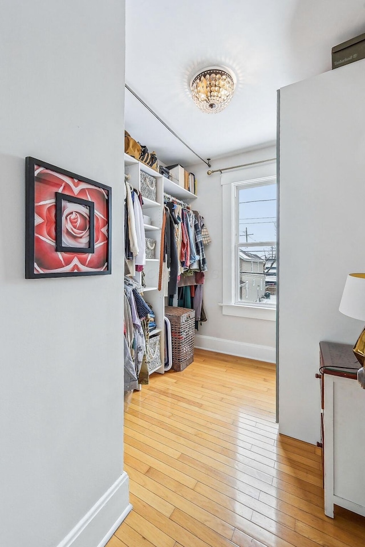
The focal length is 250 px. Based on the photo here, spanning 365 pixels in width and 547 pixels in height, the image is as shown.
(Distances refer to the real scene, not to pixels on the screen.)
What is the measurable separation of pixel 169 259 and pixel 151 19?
1838 millimetres

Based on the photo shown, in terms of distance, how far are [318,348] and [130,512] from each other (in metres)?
1.38

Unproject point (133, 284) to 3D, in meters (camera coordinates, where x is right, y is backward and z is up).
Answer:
(-0.42, -2.12, -0.10)

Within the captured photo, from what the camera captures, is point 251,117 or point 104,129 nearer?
point 104,129

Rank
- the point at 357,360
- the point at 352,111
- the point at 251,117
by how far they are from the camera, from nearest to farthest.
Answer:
the point at 357,360
the point at 352,111
the point at 251,117

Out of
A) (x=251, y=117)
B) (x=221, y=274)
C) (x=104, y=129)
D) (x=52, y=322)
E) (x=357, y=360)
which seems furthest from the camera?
(x=221, y=274)

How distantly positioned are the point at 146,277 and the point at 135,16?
76.6 inches

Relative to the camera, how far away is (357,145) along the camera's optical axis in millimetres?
1494

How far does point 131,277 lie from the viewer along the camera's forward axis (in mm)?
2184

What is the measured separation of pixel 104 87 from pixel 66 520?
1.69 meters

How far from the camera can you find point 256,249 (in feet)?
10.2

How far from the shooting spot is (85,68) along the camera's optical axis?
3.13ft

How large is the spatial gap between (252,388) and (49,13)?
2716 millimetres

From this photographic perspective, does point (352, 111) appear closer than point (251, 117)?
Yes

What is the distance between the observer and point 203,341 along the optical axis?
11.2 ft

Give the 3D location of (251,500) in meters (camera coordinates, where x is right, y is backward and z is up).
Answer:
(0.35, -1.23, -1.14)

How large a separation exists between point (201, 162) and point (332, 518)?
137 inches

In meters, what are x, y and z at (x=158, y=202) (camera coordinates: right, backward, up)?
(-0.25, -2.58, 0.74)

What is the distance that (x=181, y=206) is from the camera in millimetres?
3158

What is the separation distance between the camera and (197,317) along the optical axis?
3348 mm

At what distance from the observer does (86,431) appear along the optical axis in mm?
979

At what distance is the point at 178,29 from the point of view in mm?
1469

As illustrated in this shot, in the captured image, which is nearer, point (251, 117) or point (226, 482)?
point (226, 482)
